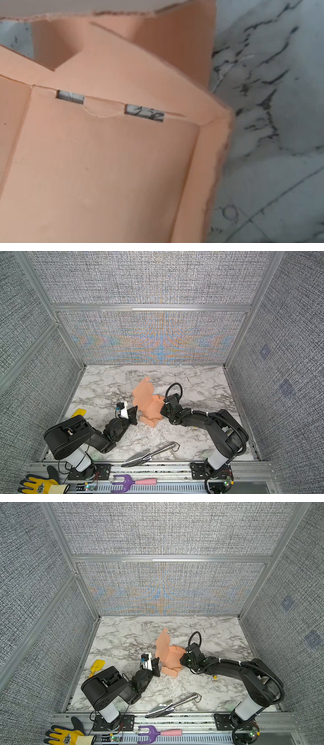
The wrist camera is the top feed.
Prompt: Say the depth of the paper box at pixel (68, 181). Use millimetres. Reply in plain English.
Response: The camera sees the paper box at pixel (68, 181) at a depth of 129 millimetres.

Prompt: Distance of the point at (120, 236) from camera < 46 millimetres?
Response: nope

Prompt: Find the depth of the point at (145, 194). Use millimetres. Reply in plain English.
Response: The point at (145, 194) has a depth from the camera of 114 millimetres.

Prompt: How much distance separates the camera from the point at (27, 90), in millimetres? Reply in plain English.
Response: Seen from the camera, the point at (27, 90) lies at a depth of 144 millimetres.

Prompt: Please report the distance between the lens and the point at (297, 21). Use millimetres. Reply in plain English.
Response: The z-distance from the camera to the point at (297, 21) is 106 millimetres.

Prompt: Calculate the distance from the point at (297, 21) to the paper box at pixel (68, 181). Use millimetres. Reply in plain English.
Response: The distance from the point at (297, 21) to the paper box at pixel (68, 181) is 108 millimetres.

